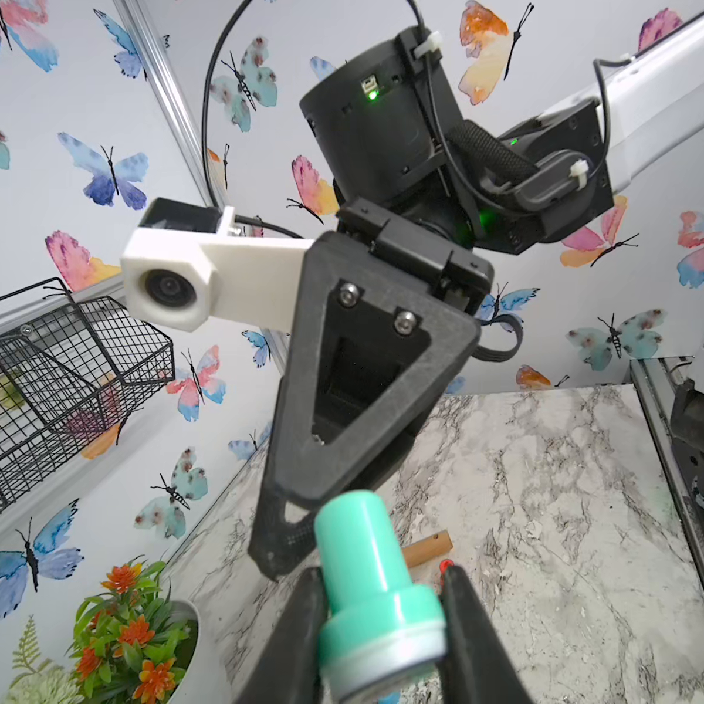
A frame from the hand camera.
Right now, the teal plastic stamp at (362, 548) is 0.018 m from the gripper tips.
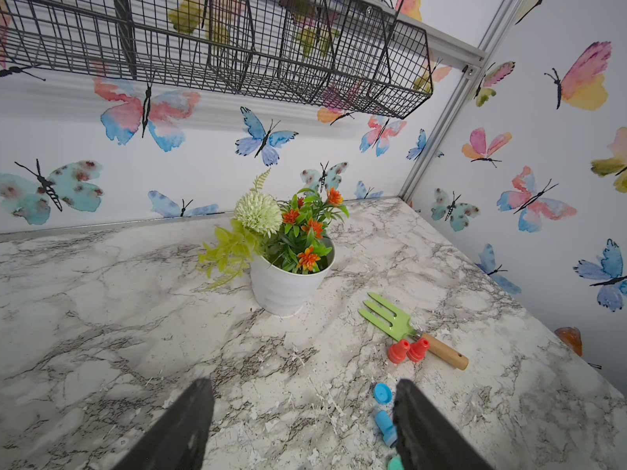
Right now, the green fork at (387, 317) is 0.431 m from the gripper tips.
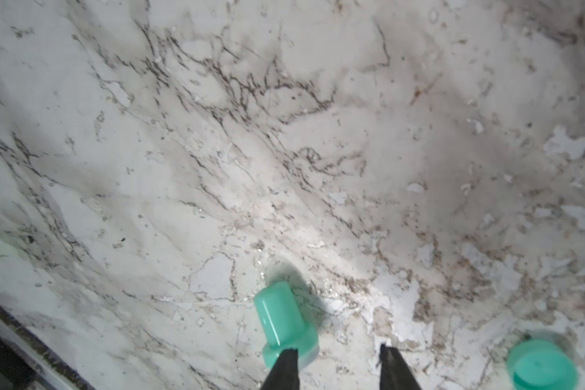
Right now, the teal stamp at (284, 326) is 0.042 m from the gripper tips.
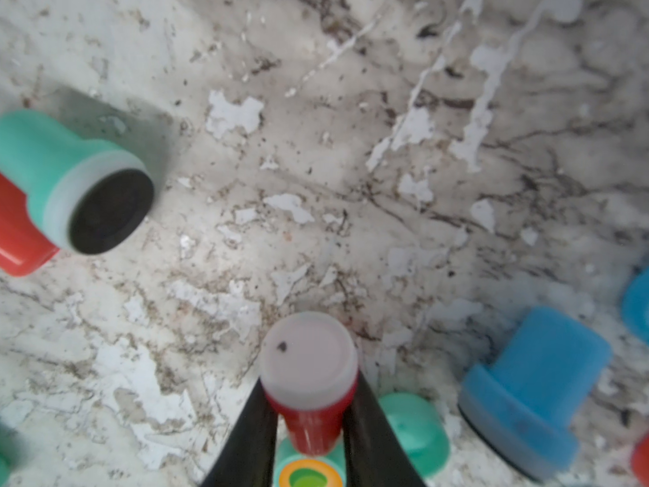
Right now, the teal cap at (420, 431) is 0.039 m from the gripper tips.
